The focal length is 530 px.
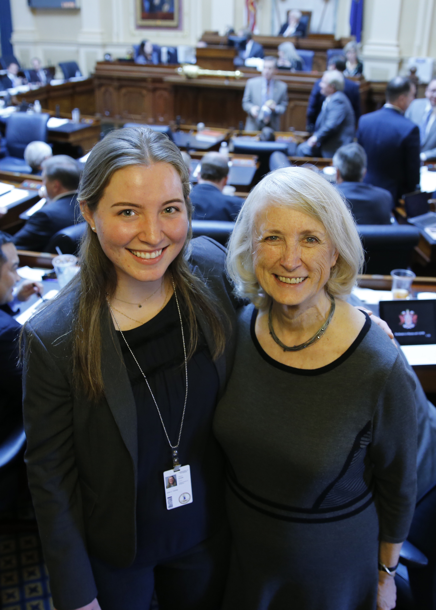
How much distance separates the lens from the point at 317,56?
10.2 m

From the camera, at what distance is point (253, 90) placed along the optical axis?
22.1 ft

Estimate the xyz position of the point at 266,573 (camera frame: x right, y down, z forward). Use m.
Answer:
(0.12, 0.68, 1.33)

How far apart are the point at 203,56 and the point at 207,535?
9103mm

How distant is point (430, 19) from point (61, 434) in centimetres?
1149

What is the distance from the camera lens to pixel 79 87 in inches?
423

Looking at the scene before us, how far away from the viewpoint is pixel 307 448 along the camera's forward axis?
3.88ft

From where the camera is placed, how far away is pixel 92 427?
117 cm

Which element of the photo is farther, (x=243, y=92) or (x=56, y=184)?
(x=243, y=92)

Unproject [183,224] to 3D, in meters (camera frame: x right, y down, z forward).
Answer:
(-0.07, -0.17, 1.12)

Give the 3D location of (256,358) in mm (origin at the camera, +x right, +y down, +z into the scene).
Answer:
(95, 130, 1282)

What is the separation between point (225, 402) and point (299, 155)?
512cm

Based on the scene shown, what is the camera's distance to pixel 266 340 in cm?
131

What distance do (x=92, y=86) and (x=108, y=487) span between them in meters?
11.4

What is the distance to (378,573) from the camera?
54.5 inches

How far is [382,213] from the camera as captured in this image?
349 cm

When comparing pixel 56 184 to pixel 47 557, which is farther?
pixel 56 184

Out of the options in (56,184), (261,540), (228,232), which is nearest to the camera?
(261,540)

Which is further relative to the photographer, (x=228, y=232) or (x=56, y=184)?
(x=56, y=184)

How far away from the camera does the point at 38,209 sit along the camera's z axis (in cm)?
362

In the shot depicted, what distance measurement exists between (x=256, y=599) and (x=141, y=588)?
0.30 m

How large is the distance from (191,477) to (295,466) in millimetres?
264

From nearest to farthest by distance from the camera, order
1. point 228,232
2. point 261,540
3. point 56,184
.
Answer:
point 261,540, point 228,232, point 56,184
